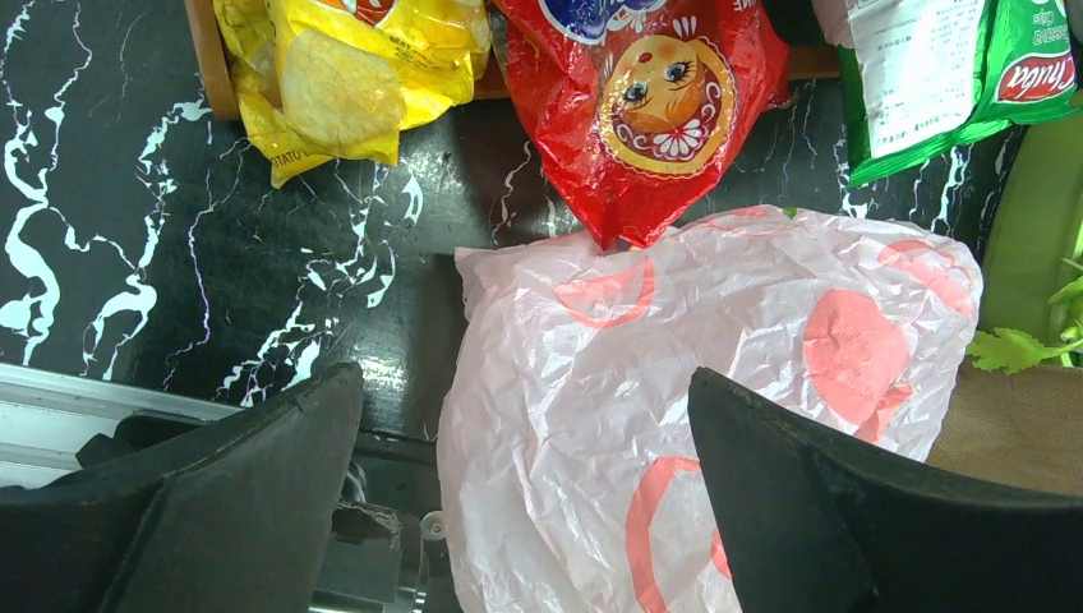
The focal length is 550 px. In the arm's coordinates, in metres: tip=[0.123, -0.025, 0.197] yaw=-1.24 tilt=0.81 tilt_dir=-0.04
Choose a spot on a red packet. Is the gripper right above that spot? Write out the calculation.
Red packet: pixel (644, 77)
Spot straight below the gripper: (413, 302)
Offset right in the image ≈ 0.103 m
Offset up in the image ≈ 0.116 m
Image right, in the arm's axes = (cos(yaw), sin(yaw)) = (cos(-1.24), sin(-1.24)) = (0.325, -0.946)
Image up, in the arm's axes = (-sin(yaw), cos(yaw)) = (0.946, 0.325)
Move = offset right * image right + offset up * image up = 0.103 * (0.325, -0.946) + 0.116 * (0.946, 0.325) = (0.143, -0.060) m
Goal = tip + move = (0.123, -0.025) + (0.143, -0.060) = (0.266, -0.085) m
Distance to move = sqrt(0.143^2 + (-0.060)^2) = 0.155 m
Lined up (within 0.02 m)? 0.155 >= 0.02, so no
